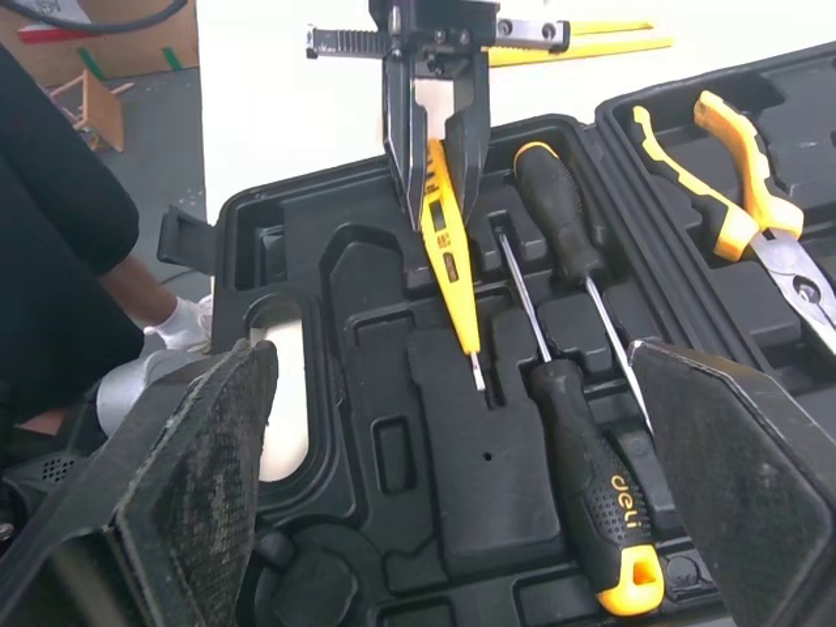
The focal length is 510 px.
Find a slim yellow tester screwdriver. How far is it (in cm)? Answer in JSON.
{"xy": [442, 225], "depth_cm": 23.4}
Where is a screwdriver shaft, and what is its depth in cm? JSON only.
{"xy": [503, 238], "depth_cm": 24.0}
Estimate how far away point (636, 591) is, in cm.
15.6
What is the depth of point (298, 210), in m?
0.269
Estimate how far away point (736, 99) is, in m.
0.266
